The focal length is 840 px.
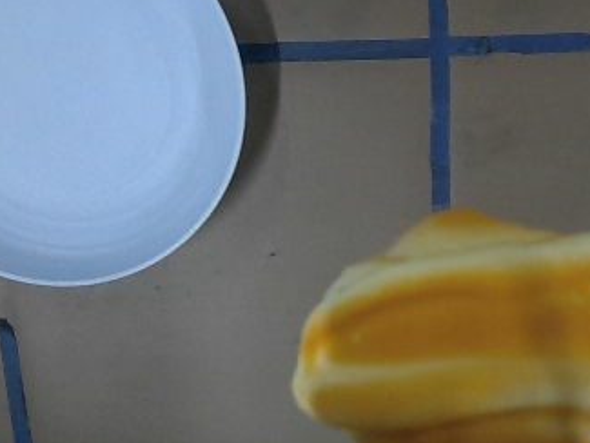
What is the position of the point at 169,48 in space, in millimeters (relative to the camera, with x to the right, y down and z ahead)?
(-64, -89, 444)

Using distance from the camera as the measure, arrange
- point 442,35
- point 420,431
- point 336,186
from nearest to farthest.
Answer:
point 420,431, point 442,35, point 336,186

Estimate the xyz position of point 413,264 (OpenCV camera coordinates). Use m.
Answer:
(0.017, 0.006, 0.124)

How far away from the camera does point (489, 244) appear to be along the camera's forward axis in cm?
12.7

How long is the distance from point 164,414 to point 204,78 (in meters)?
0.197

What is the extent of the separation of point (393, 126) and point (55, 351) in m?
0.231

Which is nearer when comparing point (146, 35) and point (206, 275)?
point (146, 35)

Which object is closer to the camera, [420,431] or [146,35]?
[420,431]

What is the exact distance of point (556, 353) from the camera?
0.390 feet

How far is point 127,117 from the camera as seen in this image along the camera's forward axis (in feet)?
1.501

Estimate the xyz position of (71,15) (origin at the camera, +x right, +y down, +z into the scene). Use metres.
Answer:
(-0.113, -0.106, 0.447)

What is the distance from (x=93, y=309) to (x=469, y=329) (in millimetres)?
400

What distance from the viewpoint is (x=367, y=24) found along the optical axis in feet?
1.413

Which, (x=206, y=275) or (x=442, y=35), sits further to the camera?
(x=206, y=275)

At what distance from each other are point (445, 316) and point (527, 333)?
0.040 ft

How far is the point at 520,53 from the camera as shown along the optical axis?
1.389 feet

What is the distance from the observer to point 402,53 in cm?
43.2

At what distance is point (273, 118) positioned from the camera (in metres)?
0.451

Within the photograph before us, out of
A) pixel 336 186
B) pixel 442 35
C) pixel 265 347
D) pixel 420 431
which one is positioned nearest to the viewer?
pixel 420 431

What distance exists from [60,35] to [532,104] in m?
0.247

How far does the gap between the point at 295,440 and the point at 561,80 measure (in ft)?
0.832

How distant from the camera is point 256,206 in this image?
0.465 metres

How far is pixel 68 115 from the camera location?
1.515ft
